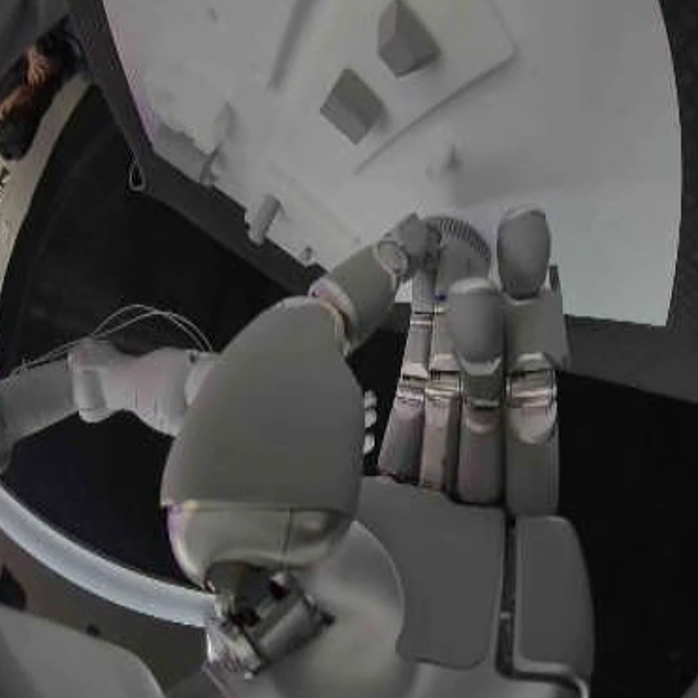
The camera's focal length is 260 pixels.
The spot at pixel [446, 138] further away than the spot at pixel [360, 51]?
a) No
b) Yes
b

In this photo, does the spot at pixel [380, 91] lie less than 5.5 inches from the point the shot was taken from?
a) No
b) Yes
b

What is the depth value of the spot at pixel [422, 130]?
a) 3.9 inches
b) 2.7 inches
a

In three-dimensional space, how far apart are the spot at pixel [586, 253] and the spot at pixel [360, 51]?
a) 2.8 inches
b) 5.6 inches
b

